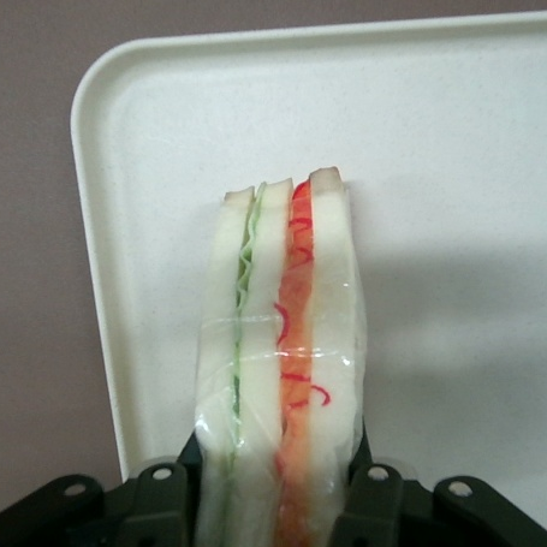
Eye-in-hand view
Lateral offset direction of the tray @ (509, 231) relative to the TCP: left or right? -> right
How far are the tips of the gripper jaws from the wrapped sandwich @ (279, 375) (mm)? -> 44 mm
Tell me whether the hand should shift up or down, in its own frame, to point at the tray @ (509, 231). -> up
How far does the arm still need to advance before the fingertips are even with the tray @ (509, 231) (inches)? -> 1.8 in
